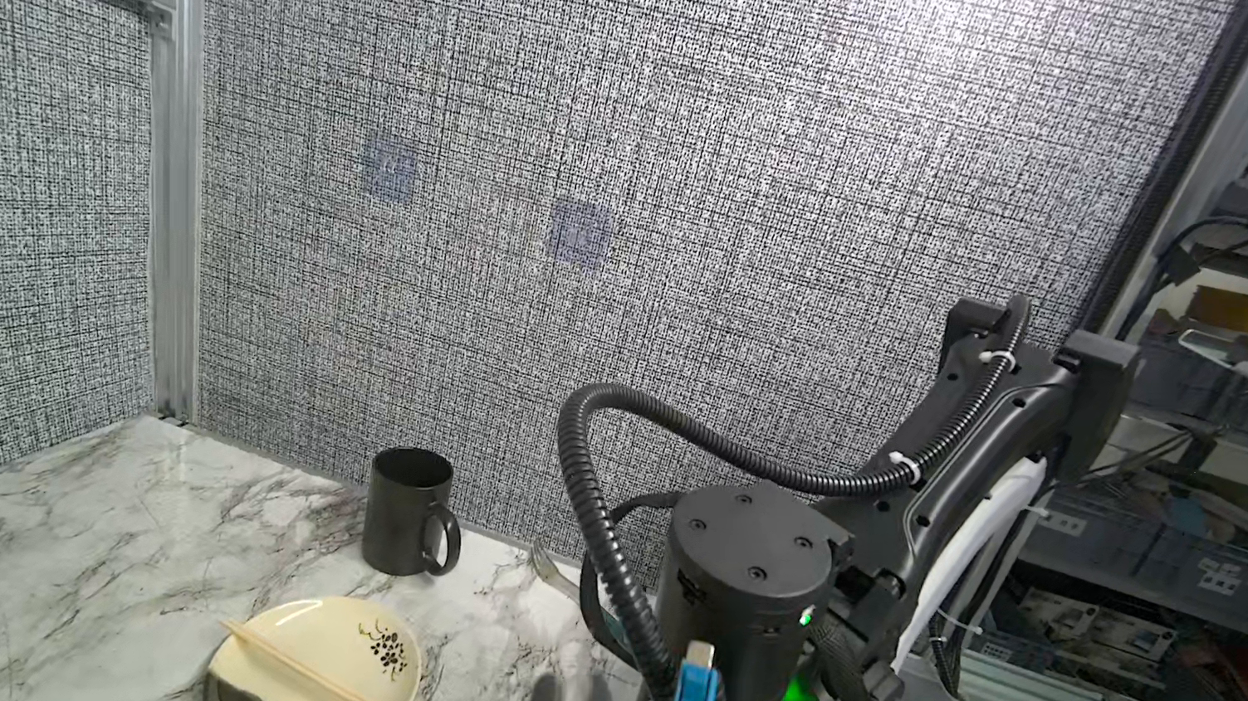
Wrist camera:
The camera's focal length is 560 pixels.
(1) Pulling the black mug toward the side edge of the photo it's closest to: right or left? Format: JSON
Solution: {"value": "left"}
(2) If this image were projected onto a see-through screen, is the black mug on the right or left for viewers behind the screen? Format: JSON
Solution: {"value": "right"}
